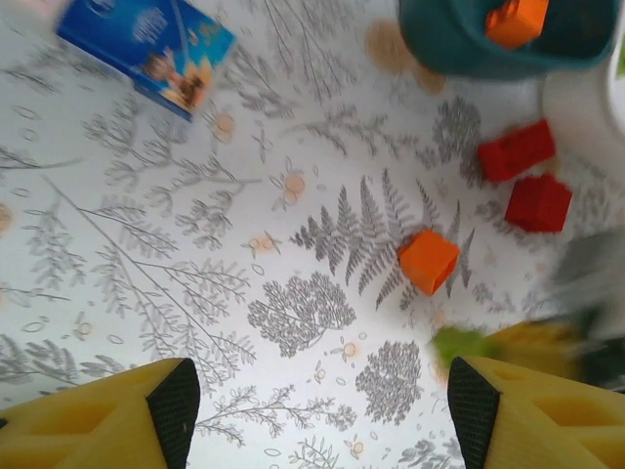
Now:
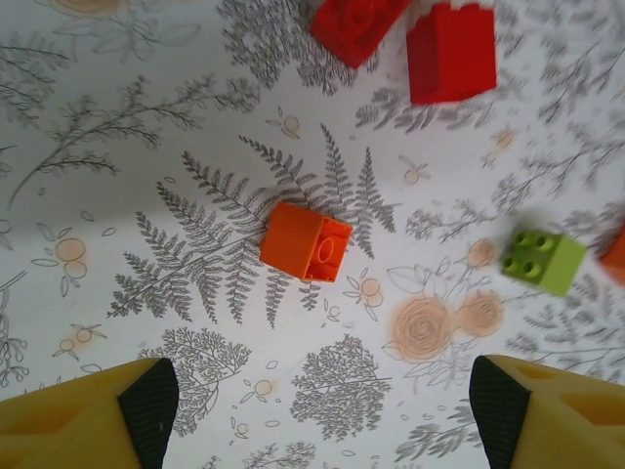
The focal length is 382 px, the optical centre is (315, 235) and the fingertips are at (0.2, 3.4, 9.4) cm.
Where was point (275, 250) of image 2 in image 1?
[410, 258]
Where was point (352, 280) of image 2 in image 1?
[432, 305]
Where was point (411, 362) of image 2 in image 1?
[439, 386]
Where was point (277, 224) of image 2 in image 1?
[422, 241]
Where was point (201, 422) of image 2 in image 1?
[299, 353]
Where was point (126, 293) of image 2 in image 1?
[308, 232]
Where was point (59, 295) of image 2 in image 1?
[270, 207]
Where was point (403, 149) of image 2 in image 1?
[491, 241]
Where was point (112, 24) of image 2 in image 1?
[387, 81]
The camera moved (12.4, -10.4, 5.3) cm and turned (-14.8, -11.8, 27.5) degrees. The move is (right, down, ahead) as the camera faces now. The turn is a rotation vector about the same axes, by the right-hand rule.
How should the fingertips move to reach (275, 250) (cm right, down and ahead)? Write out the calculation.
In image 1: (410, 258)
Lens distortion: small
With the camera's turn undone = (410, 258) rotated by (14.8, 11.8, -27.5) degrees = (477, 87)
Parallax in x = 477 - 275 = 202 px
Pixels from centre = 477 - 315 = 162 px
Depth = (focal length * move right - pixels from centre * move ahead) / parallax = (382 * 12.4 - 162 * 5.3) / 202 = (4736.8 - 858.6) / 202 = 3878.2 / 202 = 19.2 cm
Right of the camera = (x - centre x) * depth / focal length = (275 - 315) * 19.2 / 382 = -2.0 cm
Down from the camera = (y - centre y) * depth / focal length = (250 - 235) * 19.2 / 382 = 0.8 cm
Offset = (right, down, depth) - fingertips = (-2.0, 0.8, 19.2) - (0.2, 3.4, 9.4) = (-2.2, -2.6, 9.8) cm
Is that point where the fingertips would close? no
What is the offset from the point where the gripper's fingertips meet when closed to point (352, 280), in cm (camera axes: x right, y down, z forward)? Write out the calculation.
In image 1: (432, 305)
Lens distortion: small
With the camera's turn undone = (432, 305) rotated by (14.8, 11.8, -27.5) degrees = (521, 123)
Parallax in x = 521 - 352 = 169 px
Pixels from centre = 521 - 315 = 206 px
Depth = (focal length * move right - pixels from centre * move ahead) / parallax = (382 * 12.4 - 206 * 5.3) / 169 = (4736.8 - 1091.8) / 169 = 3645 / 169 = 21.6 cm
Right of the camera = (x - centre x) * depth / focal length = (352 - 315) * 21.6 / 382 = 2.1 cm
Down from the camera = (y - centre y) * depth / focal length = (280 - 235) * 21.6 / 382 = 2.5 cm
Offset = (right, down, depth) - fingertips = (2.1, 2.5, 21.6) - (0.2, 3.4, 9.4) = (1.9, -0.9, 12.2) cm
Is that point where the fingertips would close? no
